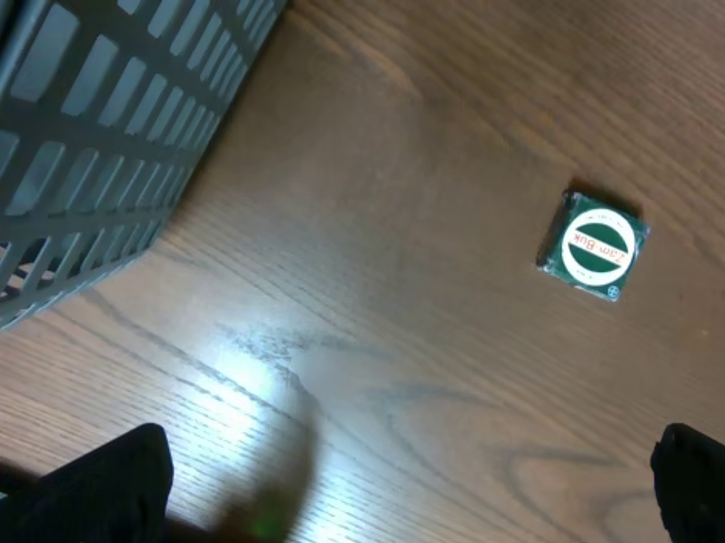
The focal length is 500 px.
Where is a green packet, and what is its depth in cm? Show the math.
Location: (587, 256)
Endpoints: (552, 228), (633, 264)
Apparent size = sqrt((633 - 552)^2 + (264 - 228)^2) = 89 px
True size ≈ 6.4 cm
Depth = focal length * true size / apparent size = 500 * 6.4 / 89 = 36.0 cm
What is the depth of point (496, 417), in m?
0.401
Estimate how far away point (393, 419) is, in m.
0.394
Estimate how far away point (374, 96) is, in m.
0.363
